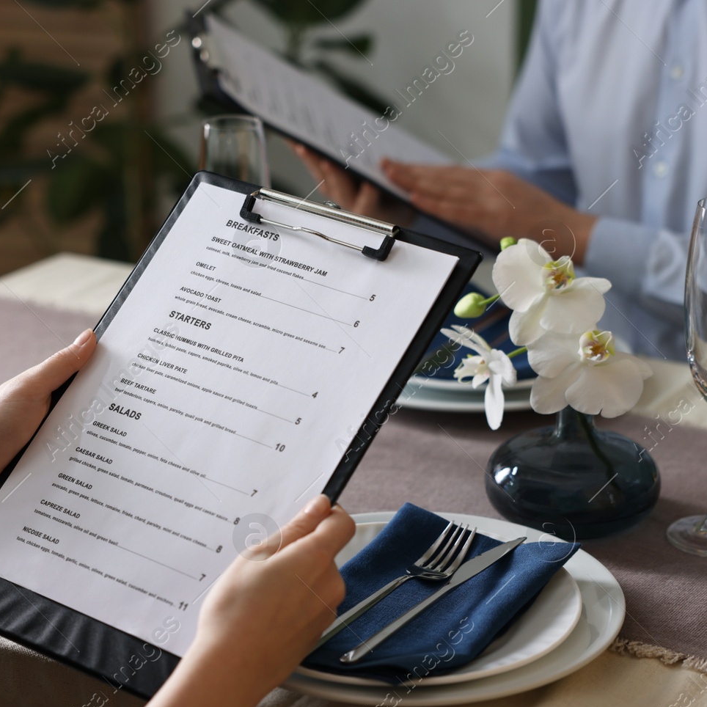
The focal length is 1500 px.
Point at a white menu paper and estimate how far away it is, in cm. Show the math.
Location: (204, 412)
Opposite edges: (42, 592), (369, 232)
Size in pixels = √((369 − 42)² + (592 − 232)²) = 486 px
True size ≈ 28.2 cm
Distance from the camera = focal length × true size / size in pixels = 1500 × 28.2 / 486 = 87.0 cm
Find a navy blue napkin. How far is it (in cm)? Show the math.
Location: (444, 616)
Opposite edges: (306, 661), (578, 546)
Size in pixels = √((578 − 306)² + (661 − 546)²) = 295 px
True size ≈ 17.1 cm
Distance from the camera = focal length × true size / size in pixels = 1500 × 17.1 / 295 = 86.9 cm
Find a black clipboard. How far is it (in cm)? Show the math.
Location: (90, 631)
Opposite edges: (10, 636), (400, 228)
Size in pixels = √((400 − 10)² + (636 − 228)²) = 564 px
True size ≈ 31.7 cm
Distance from the camera = focal length × true size / size in pixels = 1500 × 31.7 / 564 = 84.3 cm
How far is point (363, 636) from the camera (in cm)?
84.6
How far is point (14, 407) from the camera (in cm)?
92.4
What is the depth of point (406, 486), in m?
1.061
